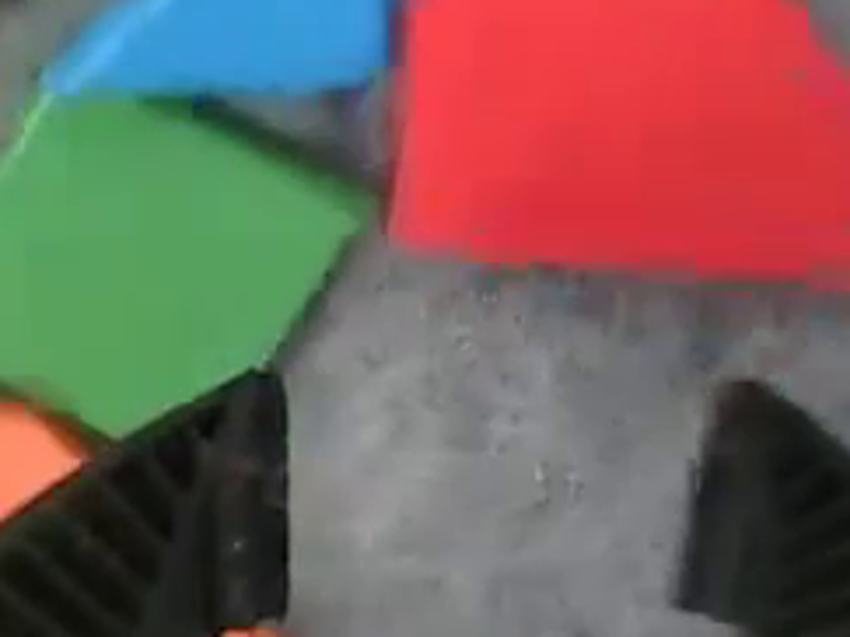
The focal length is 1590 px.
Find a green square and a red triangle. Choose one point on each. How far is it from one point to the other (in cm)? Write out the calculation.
Green square: at (138, 250), depth ≈ 16.7 cm
Red triangle: at (620, 92), depth ≈ 16.9 cm
Offset across the image ≈ 5.4 cm
Depth offset = 16.9 - 16.7 = 0.2 cm
Total distance = sqrt(offset across the image^2 + depth offset^2) = sqrt(5.4^2 + 0.2^2) = 5.4 cm
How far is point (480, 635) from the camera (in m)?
0.197
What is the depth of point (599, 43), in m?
0.167
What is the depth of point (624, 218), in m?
0.174
